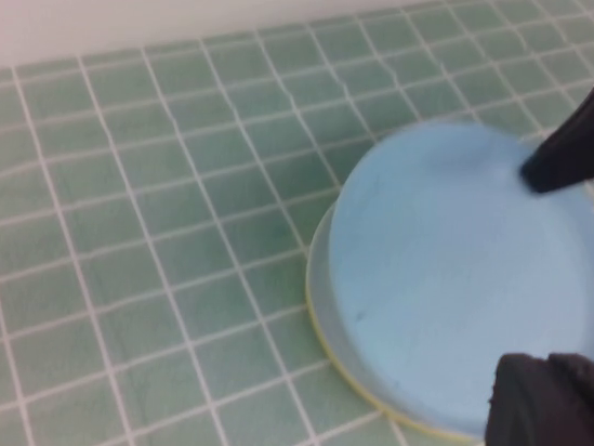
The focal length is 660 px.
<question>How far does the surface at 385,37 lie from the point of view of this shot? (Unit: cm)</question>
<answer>around 62.2 cm</answer>
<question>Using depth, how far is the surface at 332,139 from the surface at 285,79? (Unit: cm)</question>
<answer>around 7.8 cm</answer>
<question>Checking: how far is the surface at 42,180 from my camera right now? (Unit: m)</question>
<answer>around 0.496 m</answer>
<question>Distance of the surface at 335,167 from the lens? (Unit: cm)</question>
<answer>around 52.1 cm</answer>
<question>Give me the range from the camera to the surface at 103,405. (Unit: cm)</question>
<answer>around 39.4 cm</answer>
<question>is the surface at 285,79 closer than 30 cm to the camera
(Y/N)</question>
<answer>N</answer>
